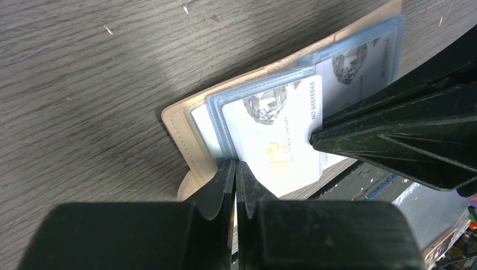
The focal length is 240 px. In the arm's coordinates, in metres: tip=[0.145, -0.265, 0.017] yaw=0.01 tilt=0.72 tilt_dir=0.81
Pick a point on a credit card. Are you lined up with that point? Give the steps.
Credit card: at (275, 141)
Going straight down, the gripper lands at: (227, 161)
Error right in the image ~ 0.023 m
Error up in the image ~ 0.016 m
Image right, in the arm's axes = (cos(yaw), sin(yaw)) = (cos(0.01), sin(0.01)) = (1.000, 0.010)
Image up, in the arm's axes = (-sin(yaw), cos(yaw)) = (-0.010, 1.000)
Move = error right * image right + error up * image up = 0.023 * (1.000, 0.010) + 0.016 * (-0.010, 1.000) = (0.023, 0.016) m
Target = tip + move = (0.145, -0.265) + (0.023, 0.016) = (0.168, -0.249) m
Length of the move = sqrt(0.023**2 + 0.016**2) = 0.028 m
Lined up (within 0.02 m)? 0.028 >= 0.02, so no
